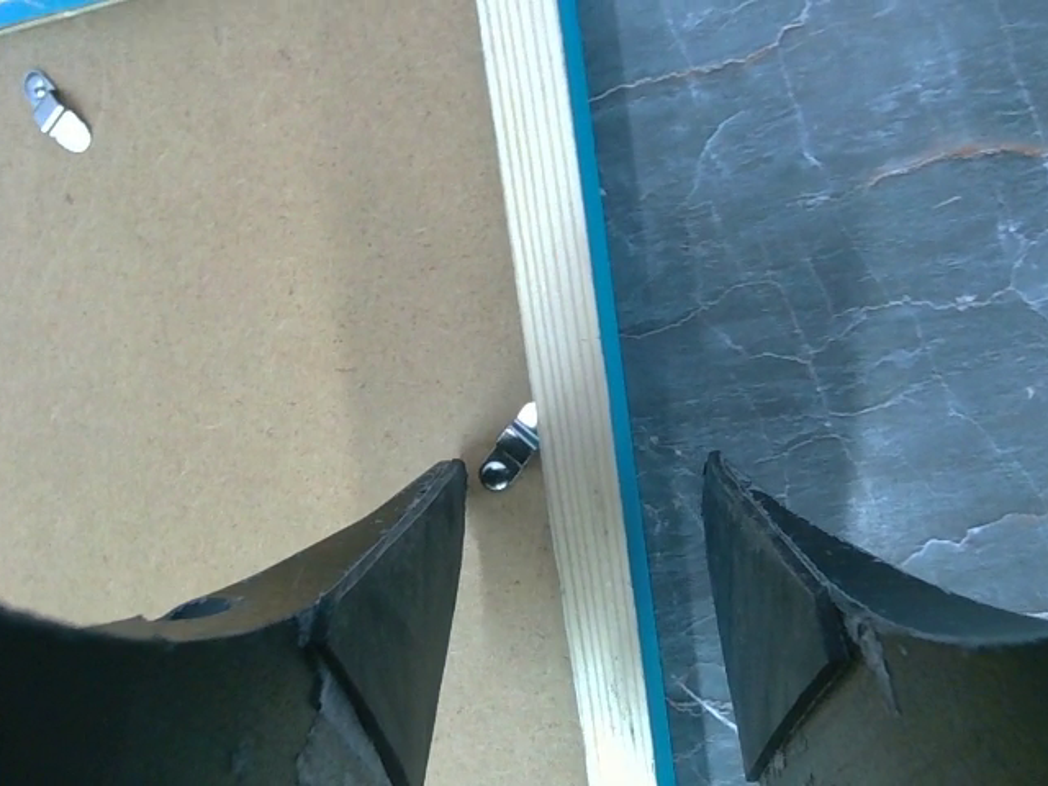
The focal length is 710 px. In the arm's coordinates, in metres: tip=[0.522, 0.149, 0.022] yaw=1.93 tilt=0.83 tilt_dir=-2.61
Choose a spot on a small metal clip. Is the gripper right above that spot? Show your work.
Small metal clip: pixel (61, 123)
Where the gripper would land: (583, 475)
Offset right in the image ≈ -0.123 m
Offset up in the image ≈ 0.079 m
Image right, in the arm's axes = (cos(yaw), sin(yaw)) = (cos(1.93), sin(1.93)) = (-0.352, 0.936)
Image up, in the arm's axes = (-sin(yaw), cos(yaw)) = (-0.936, -0.352)
Move = offset right · image right + offset up · image up = -0.123 · (-0.352, 0.936) + 0.079 · (-0.936, -0.352) = (-0.031, -0.143) m
New position = tip + move = (0.522, 0.149) + (-0.031, -0.143) = (0.491, 0.006) m
Length of the move = √((-0.031)² + (-0.143)²) = 0.146 m
Lined up (within 0.02 m)? 0.146 ≥ 0.02, so no
